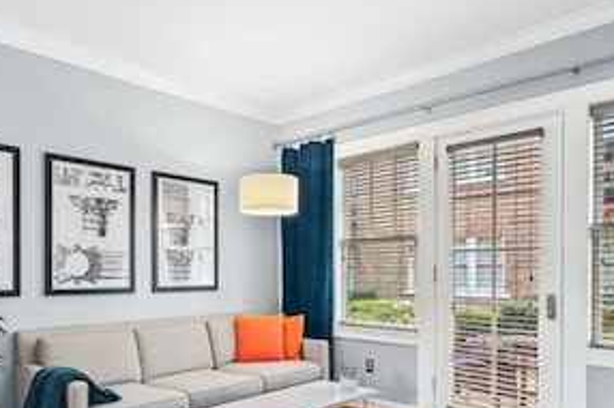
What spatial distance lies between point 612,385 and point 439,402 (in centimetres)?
120

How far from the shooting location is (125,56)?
401 centimetres

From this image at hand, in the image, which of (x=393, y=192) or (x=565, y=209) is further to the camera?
(x=393, y=192)

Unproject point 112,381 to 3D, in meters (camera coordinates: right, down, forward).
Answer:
(-1.33, 1.21, 3.39)

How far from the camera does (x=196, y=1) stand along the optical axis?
10.8 ft

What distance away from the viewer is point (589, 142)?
362cm

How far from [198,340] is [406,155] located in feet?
7.44

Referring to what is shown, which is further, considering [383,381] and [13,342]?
[383,381]

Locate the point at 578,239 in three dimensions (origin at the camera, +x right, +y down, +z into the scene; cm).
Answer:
(168, 26, 354)

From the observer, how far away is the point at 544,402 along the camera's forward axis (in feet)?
11.7

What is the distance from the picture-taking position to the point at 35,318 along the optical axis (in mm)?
3404

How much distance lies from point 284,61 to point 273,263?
6.51 ft

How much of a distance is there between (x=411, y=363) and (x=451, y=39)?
242cm

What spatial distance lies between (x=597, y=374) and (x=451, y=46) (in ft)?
7.88

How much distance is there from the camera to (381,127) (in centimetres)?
467

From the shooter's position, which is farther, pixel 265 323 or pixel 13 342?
pixel 265 323

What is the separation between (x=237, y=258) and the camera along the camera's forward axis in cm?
494

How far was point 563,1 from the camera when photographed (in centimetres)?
352

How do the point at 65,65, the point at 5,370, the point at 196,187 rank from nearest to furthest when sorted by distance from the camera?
the point at 5,370 < the point at 65,65 < the point at 196,187

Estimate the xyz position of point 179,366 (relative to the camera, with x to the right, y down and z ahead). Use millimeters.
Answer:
(-988, 1250, 3871)

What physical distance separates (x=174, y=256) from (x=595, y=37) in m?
3.31

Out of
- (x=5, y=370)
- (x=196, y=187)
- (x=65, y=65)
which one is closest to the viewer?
(x=5, y=370)

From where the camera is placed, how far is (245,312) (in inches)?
195
